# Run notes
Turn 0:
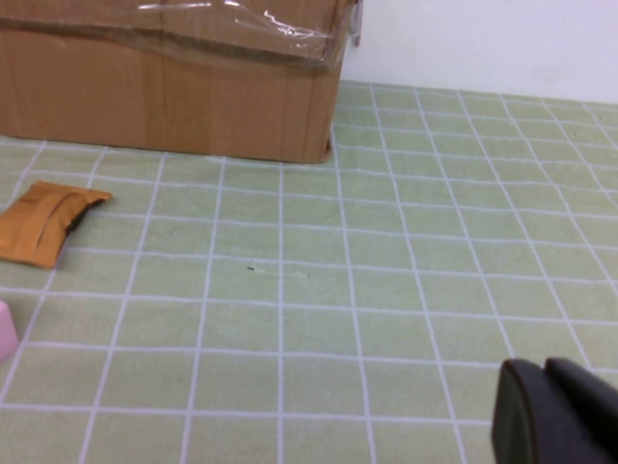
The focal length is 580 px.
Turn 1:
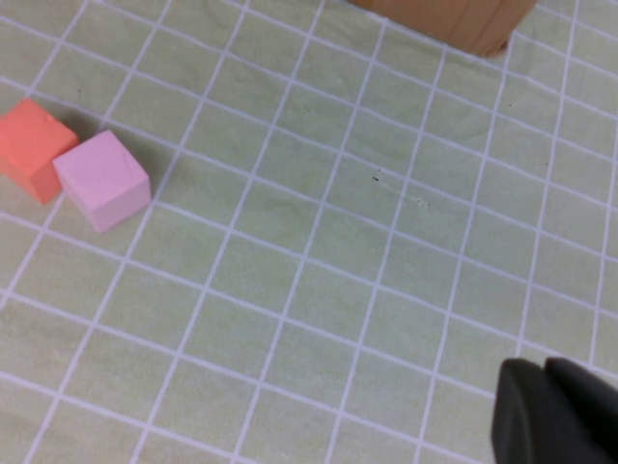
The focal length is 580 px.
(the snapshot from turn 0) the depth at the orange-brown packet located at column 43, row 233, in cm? 37.7
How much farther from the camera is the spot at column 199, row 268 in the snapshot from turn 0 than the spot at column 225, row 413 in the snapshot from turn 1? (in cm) 7.3
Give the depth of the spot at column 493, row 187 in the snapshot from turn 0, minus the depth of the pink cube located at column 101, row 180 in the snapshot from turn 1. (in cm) 20.3
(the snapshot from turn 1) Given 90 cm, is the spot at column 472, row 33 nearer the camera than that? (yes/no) Yes.
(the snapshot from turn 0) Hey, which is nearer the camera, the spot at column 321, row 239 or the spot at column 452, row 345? spot at column 452, row 345
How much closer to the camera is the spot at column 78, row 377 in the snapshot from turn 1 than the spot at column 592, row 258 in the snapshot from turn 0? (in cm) 14.9
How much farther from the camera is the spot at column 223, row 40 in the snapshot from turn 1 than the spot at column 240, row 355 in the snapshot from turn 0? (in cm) 5.9
